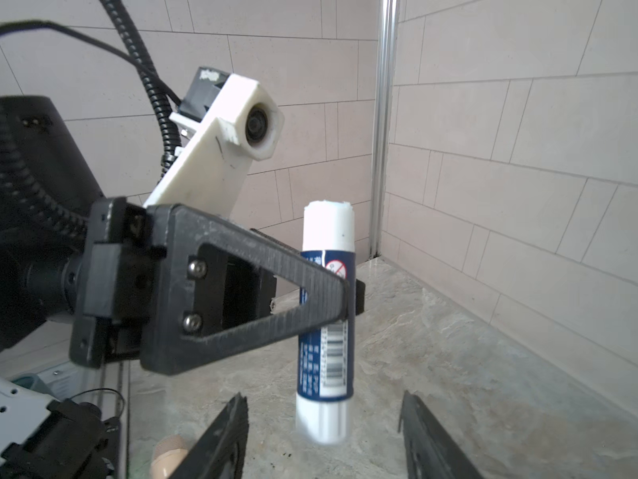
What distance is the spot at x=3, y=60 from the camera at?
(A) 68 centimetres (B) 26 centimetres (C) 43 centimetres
C

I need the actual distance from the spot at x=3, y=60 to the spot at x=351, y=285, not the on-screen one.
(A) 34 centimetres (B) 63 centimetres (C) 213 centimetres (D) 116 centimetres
B

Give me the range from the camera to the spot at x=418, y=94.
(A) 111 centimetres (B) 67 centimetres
B

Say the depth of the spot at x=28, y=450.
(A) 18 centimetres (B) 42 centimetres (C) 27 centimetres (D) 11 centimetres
C

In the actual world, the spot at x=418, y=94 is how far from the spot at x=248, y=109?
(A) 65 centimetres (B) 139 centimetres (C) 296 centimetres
A

